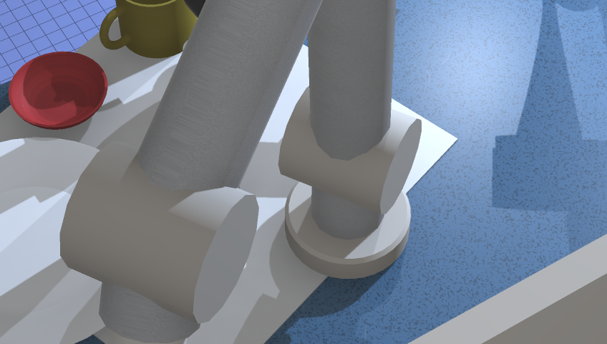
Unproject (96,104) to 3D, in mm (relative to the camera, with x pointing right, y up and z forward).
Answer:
(-227, 74, 1538)

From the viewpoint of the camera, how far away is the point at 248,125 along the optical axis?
96.8cm

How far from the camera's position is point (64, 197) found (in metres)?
1.47

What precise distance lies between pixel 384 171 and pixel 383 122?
0.154 ft

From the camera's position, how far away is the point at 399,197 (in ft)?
4.71

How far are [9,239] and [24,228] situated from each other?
19 millimetres

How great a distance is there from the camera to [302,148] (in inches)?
51.58

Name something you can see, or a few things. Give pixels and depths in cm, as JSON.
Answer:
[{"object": "mug", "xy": [149, 26], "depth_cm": 155.3}]

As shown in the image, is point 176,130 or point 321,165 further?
point 321,165

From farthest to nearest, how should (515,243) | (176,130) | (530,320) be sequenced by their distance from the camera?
(515,243) > (176,130) > (530,320)

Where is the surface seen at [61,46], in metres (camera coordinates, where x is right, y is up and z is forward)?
(-0.455, 0.234, 2.627)

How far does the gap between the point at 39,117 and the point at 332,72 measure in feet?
1.53

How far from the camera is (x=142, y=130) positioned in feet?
5.03

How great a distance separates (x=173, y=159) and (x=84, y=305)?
0.47 meters

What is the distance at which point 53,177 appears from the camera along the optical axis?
148.5cm

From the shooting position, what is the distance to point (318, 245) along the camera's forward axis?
1.40 m

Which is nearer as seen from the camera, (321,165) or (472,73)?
(321,165)

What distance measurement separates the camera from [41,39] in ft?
8.65
